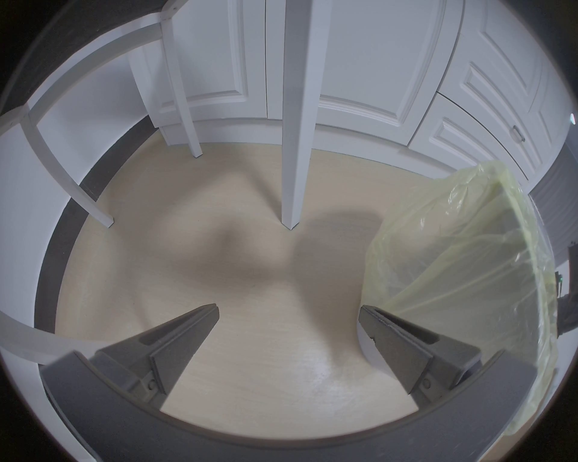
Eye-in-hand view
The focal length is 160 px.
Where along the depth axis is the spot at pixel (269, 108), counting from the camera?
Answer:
About 33.0 cm.
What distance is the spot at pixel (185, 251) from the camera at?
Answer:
About 26.2 cm.
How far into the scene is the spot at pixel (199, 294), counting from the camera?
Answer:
About 22.8 cm.
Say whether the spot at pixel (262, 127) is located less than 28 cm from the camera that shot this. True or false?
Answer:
False.
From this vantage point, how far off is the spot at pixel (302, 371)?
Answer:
About 18.0 cm.
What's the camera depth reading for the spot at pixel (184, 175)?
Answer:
About 36.7 cm.
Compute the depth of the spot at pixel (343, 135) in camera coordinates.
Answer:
About 37.8 cm.
